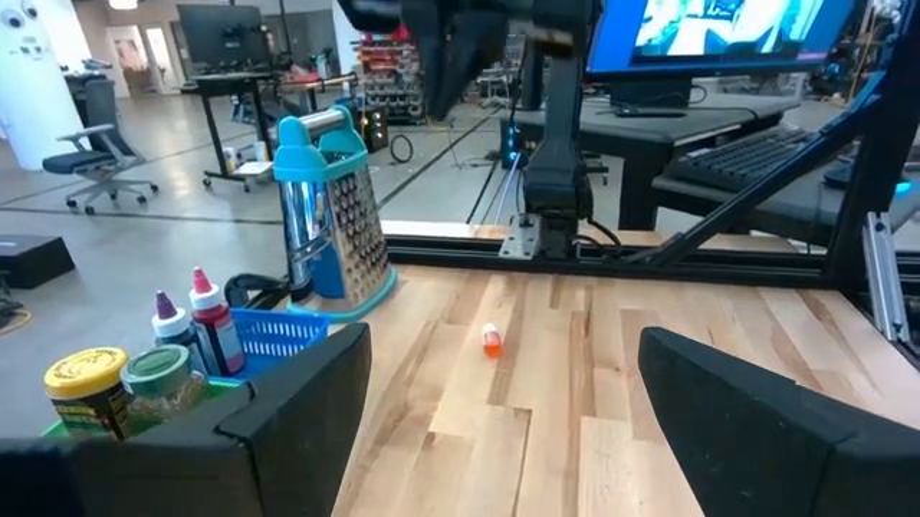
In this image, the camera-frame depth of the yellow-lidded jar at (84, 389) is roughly 32.3 centimetres.
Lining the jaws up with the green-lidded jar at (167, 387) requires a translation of 22.2 centimetres left and 14.0 centimetres down.
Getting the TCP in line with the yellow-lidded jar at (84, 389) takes 27.7 centimetres left and 13.9 centimetres down.
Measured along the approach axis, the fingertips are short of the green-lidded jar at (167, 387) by 18.1 centimetres.
